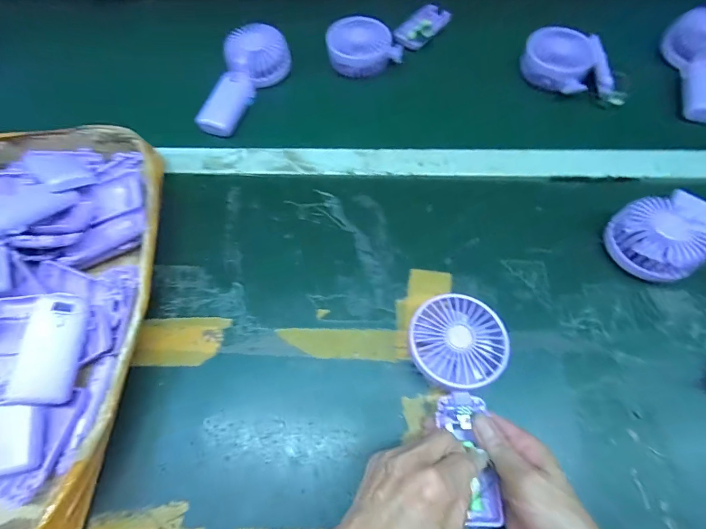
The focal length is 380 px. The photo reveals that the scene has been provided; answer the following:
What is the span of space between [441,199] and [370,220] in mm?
89

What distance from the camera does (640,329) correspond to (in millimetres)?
387

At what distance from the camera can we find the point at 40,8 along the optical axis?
2.169 feet

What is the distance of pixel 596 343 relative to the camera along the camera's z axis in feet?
1.239

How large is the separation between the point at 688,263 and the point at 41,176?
2.310 ft

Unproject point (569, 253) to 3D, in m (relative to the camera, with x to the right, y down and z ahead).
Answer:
(0.245, -0.013, 0.429)

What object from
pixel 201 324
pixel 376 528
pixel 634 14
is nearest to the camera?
pixel 376 528

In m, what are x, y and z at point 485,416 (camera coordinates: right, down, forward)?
(0.111, 0.128, 0.320)

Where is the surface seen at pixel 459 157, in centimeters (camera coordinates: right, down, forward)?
(13.2, -13.4, 47.4)

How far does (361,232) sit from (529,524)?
0.304 metres

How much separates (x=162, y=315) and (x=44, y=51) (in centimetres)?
63.4

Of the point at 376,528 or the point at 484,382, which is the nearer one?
the point at 376,528

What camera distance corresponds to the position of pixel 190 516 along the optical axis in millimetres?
323

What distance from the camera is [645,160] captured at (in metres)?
0.469

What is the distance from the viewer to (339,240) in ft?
1.439

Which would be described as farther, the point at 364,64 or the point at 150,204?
the point at 364,64

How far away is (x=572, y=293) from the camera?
40.4 cm

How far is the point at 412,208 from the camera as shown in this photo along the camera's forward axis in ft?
1.500

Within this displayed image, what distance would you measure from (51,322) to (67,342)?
22mm

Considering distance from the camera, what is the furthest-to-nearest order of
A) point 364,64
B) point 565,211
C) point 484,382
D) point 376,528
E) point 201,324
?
point 364,64 → point 565,211 → point 201,324 → point 484,382 → point 376,528

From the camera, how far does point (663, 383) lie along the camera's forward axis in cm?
36.2

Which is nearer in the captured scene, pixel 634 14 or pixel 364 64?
pixel 364 64

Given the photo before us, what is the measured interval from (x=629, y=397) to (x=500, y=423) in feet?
0.454
